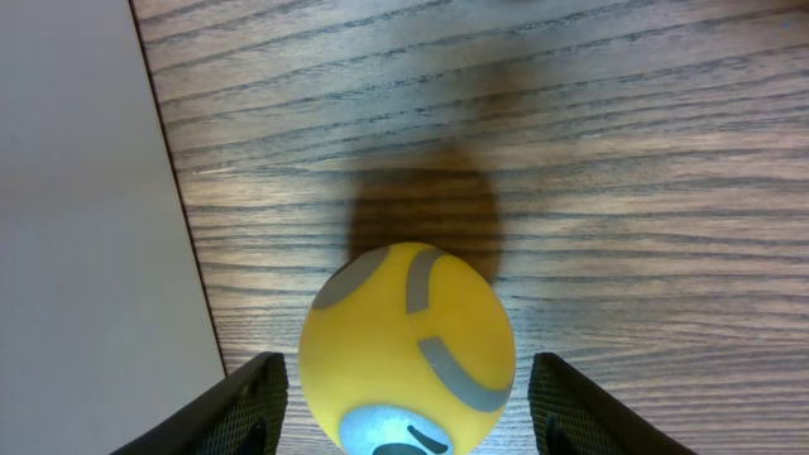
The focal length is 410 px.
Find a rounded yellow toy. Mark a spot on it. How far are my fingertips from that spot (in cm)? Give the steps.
Where the fingertips would meet: at (399, 376), depth: about 9.5 cm
Rounded yellow toy: at (408, 358), depth: about 8.5 cm
Ahead = object depth - fingertip depth = 8.5 - 9.5 = -1.0 cm
Right of the fingertips: about 0.2 cm
Down from the fingertips: about -0.7 cm
Straight-line distance = sqrt(ahead^2 + right^2 + down^2) = sqrt((-1.0)^2 + 0.2^2 + (-0.7)^2) = 1.2 cm
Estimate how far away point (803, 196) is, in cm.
11.1
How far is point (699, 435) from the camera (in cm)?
14.7
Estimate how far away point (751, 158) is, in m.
0.11
